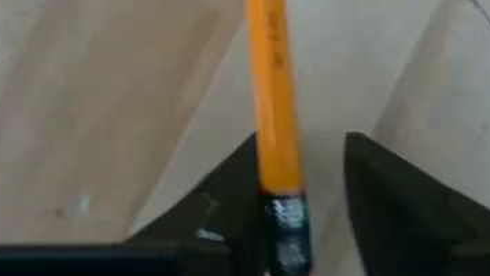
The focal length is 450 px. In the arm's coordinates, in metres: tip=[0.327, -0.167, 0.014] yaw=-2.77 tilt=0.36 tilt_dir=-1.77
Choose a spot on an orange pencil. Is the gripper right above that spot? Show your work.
Orange pencil: at (282, 180)
Spot straight below the gripper: (302, 145)
Error right in the image ~ -0.014 m
Error up in the image ~ 0.002 m
Image right, in the arm's axes = (cos(yaw), sin(yaw)) = (cos(-2.77), sin(-2.77)) = (-0.932, -0.363)
Image up, in the arm's axes = (-sin(yaw), cos(yaw)) = (0.363, -0.932)
Move = error right * image right + error up * image up = -0.014 * (-0.932, -0.363) + 0.002 * (0.363, -0.932) = (0.014, 0.003) m
Target = tip + move = (0.327, -0.167) + (0.014, 0.003) = (0.341, -0.164) m
Length of the move = sqrt(0.014**2 + 0.003**2) = 0.014 m
Lined up (within 0.02 m)? 0.014 < 0.02, so yes
